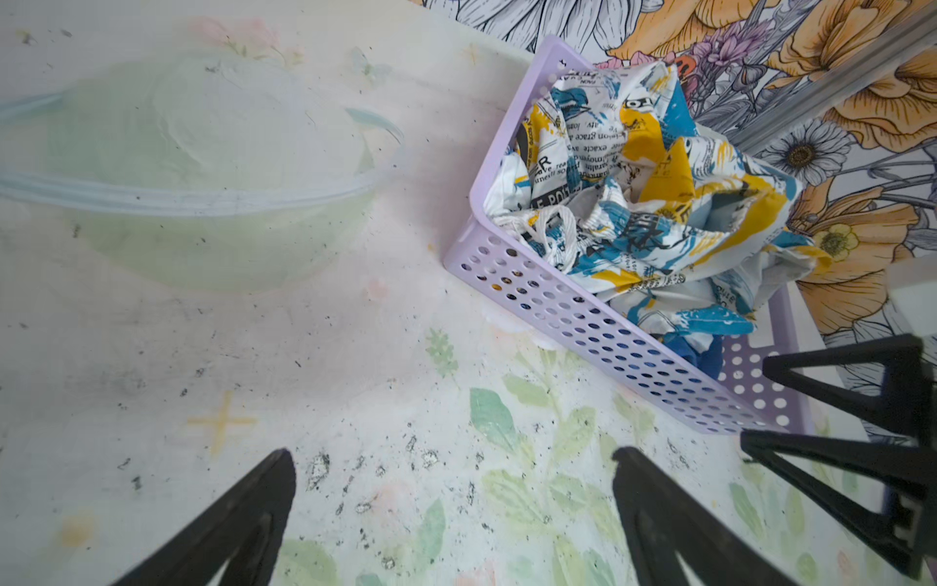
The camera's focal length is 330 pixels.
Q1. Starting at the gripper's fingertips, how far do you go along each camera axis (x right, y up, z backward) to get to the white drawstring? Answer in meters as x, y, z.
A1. (0.044, 0.091, -0.145)

